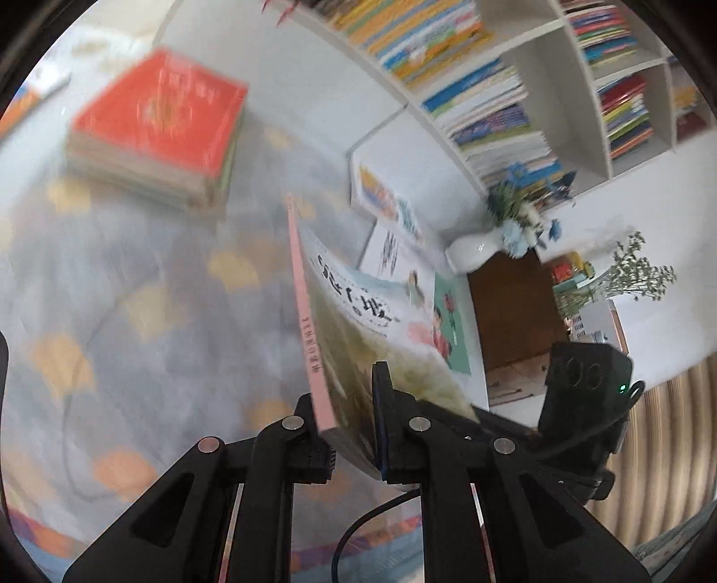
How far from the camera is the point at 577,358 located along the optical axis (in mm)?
141

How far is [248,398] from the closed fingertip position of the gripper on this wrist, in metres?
0.13

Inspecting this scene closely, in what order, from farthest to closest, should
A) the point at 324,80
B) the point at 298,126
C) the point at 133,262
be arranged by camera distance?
the point at 298,126
the point at 324,80
the point at 133,262

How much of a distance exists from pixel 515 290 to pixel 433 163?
39.6 cm

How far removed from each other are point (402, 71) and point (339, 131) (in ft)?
0.58

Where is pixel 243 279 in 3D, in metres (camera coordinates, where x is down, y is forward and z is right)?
(-0.018, 0.251, -0.108)

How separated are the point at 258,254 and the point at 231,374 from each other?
12.8 centimetres

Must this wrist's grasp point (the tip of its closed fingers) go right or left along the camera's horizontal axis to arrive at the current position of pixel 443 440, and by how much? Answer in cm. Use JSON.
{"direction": "right", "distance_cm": 2.6}

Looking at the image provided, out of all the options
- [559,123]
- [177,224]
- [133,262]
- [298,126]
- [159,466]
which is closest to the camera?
[159,466]

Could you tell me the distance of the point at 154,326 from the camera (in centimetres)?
17.3

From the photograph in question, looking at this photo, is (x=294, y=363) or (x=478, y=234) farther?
(x=478, y=234)

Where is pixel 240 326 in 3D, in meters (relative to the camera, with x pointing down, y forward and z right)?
(0.025, 0.232, -0.103)

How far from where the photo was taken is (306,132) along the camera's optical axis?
44.2 centimetres

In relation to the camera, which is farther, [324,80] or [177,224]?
[324,80]

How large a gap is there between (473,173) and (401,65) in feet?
0.98

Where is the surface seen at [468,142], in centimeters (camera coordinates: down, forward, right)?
(-36.7, 53.5, 26.5)

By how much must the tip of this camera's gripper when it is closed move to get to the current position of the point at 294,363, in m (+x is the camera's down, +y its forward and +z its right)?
(0.028, 0.130, -0.060)

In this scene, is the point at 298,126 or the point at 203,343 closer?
the point at 203,343

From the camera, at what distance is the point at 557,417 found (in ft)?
0.46

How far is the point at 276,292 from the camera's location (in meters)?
0.28

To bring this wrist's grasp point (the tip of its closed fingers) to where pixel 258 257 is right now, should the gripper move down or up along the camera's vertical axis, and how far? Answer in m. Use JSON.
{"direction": "up", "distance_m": 0.077}

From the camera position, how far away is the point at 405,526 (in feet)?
0.89

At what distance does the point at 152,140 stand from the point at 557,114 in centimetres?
92.6

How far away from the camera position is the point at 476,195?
606 millimetres

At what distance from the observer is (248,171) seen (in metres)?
0.30

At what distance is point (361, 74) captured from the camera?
359mm

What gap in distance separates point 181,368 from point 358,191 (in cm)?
40.2
